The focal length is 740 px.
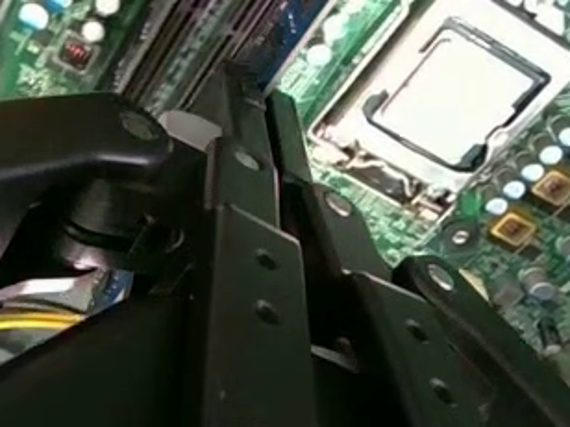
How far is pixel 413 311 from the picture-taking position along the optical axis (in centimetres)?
10.4

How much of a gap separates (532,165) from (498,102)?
0.077 feet

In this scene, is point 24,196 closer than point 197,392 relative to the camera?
No

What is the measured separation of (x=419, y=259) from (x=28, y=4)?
4.83 inches

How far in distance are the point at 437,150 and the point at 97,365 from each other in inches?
6.28

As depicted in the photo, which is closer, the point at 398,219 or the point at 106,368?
the point at 106,368

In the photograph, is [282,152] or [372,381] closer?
[372,381]

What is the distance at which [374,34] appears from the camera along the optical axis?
201mm

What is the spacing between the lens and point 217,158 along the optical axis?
121mm

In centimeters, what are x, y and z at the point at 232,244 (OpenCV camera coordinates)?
(-0.7, 0.4, 9.5)

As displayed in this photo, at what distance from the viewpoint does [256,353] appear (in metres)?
0.08

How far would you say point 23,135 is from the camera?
97 millimetres

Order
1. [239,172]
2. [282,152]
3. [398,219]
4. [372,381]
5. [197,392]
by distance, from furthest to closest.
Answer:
[398,219], [282,152], [239,172], [372,381], [197,392]

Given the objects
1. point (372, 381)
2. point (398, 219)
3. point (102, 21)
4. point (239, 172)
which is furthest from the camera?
point (398, 219)

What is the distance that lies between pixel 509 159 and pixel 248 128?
111 millimetres

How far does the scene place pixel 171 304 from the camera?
0.296 ft

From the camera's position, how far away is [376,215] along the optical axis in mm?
240

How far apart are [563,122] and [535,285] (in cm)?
6.2

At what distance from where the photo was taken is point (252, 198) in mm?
115

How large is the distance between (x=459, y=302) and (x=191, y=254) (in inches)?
1.84

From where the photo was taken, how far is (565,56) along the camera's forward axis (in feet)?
0.66

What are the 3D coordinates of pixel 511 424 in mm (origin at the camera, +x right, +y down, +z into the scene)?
(32, 30, 110)

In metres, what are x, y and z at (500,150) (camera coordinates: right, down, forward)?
(0.061, -0.018, 0.219)
